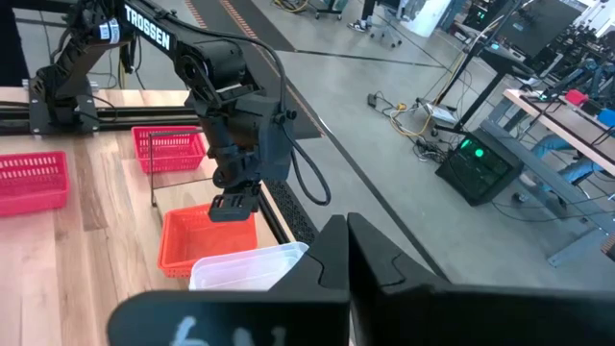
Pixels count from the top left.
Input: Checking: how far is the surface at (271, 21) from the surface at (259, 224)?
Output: 169.4 inches
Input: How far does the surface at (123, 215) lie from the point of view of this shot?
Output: 25.1 inches
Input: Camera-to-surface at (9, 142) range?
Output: 26.2 inches
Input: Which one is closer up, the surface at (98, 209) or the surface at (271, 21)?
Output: The surface at (98, 209)
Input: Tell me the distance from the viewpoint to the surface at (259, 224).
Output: 27.5 inches
